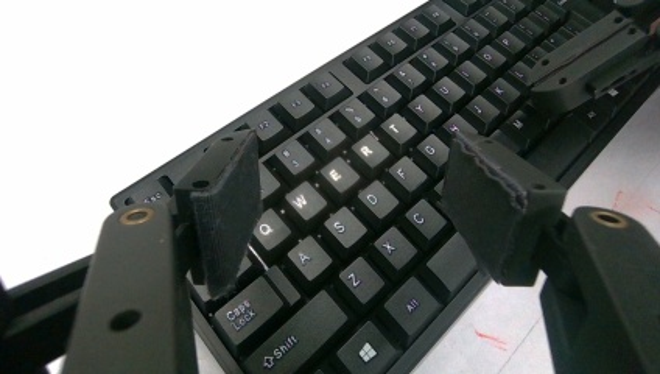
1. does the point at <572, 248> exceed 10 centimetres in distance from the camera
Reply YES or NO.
NO
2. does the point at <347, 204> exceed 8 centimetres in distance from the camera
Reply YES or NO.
YES
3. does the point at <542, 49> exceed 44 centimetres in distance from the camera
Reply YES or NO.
NO
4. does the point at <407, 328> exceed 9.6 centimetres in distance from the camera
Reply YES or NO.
YES
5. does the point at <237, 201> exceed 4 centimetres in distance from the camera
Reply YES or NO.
YES
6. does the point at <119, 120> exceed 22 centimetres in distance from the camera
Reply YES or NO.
NO
